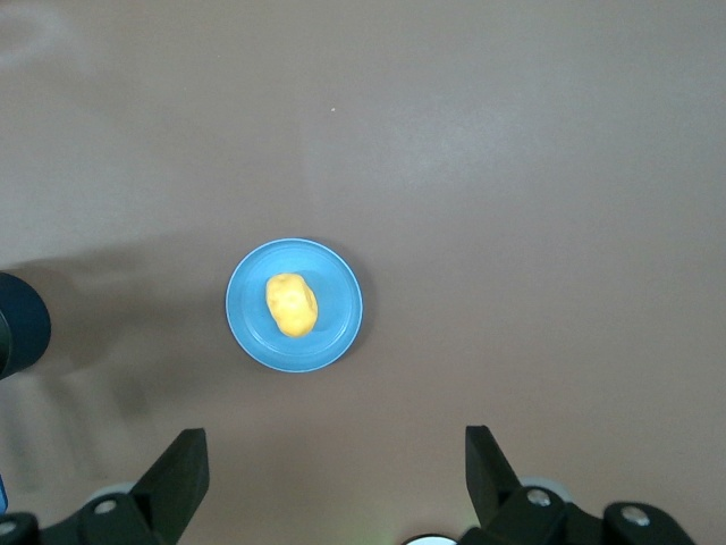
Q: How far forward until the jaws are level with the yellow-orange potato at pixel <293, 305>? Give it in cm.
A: Approximately 42.3 centimetres.
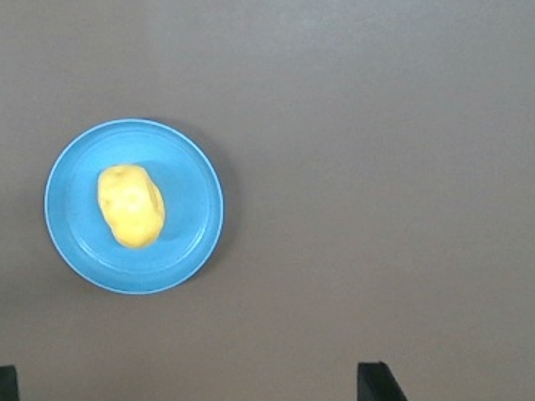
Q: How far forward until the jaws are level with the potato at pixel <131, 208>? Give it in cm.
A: Approximately 42.4 centimetres.
